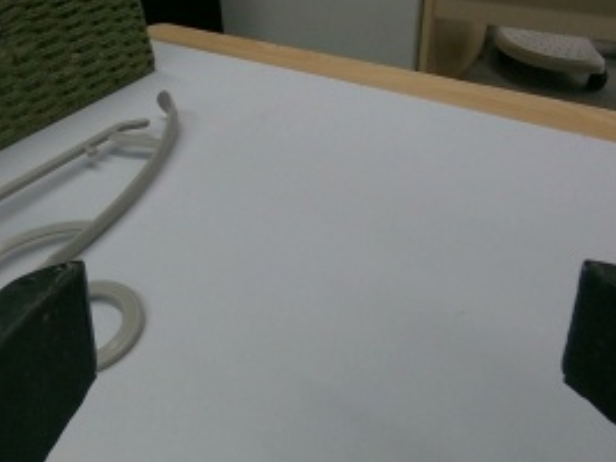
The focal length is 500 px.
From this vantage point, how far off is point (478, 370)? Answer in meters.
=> I'd estimate 0.245 m.
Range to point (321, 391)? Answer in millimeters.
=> Point (321, 391) sits about 240 mm away.
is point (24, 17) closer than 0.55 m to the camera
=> Yes
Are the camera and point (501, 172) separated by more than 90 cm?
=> No
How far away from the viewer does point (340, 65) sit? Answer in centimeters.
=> Depth: 57.0 cm.
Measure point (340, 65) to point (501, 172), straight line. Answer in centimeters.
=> The distance is about 26.6 cm.
